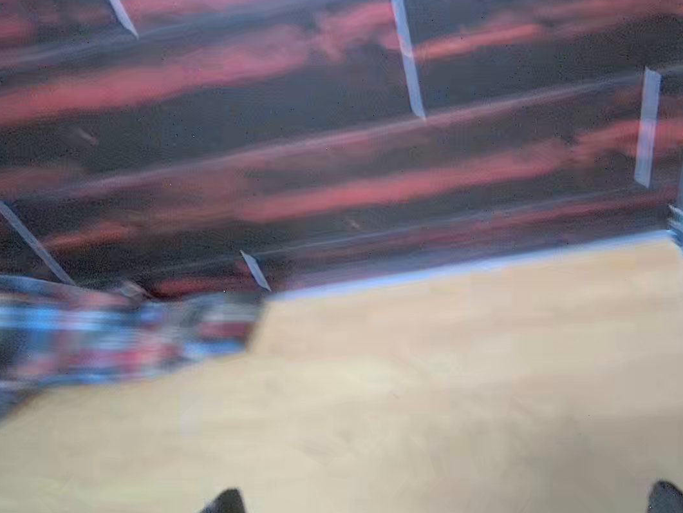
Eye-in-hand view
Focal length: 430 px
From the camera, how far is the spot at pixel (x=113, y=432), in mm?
The range from the camera to the spot at pixel (x=113, y=432) is 430 millimeters.
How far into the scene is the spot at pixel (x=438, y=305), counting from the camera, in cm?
From the lens, the spot at pixel (x=438, y=305) is about 42.4 centimeters away.
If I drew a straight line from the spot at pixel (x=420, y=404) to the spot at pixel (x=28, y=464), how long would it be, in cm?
distance from the spot at pixel (x=420, y=404) to the spot at pixel (x=28, y=464) is roughly 34.1 centimeters
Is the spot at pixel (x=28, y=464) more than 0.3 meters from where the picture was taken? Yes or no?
Yes
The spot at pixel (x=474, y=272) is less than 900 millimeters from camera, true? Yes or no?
Yes
